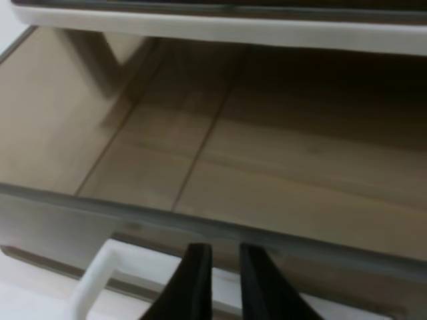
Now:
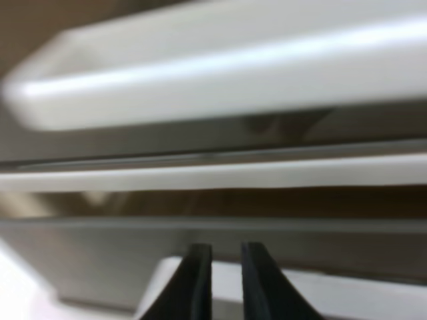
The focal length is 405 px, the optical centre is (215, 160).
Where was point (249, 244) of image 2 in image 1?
on the gripper
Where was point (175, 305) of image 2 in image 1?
on the gripper
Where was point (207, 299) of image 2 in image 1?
on the gripper
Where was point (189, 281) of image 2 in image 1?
on the gripper
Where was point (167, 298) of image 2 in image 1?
on the gripper
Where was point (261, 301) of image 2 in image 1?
on the gripper
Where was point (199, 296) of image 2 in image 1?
on the gripper
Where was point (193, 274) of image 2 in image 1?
on the gripper
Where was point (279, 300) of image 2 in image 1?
on the gripper
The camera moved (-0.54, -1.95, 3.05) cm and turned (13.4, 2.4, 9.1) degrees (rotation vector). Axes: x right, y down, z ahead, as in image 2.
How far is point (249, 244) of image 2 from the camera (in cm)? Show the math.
Match in image 1: it moves with the camera, so can't triangulate
Estimated depth ≈ 11.5 cm
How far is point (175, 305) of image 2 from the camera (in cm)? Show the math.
Match in image 1: it moves with the camera, so can't triangulate
Estimated depth ≈ 8.4 cm
